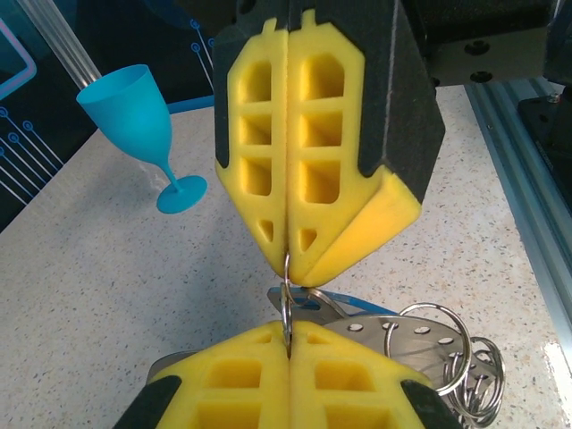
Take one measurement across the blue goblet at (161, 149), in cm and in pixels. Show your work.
Real size ≈ 18.2 cm
Edge pixels: (106, 75), (199, 199)
Size in pixels = √((199 - 106)² + (199 - 75)²) = 155 px
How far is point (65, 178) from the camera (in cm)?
61.8
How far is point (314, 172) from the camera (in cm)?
8.6
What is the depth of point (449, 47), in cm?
10.2
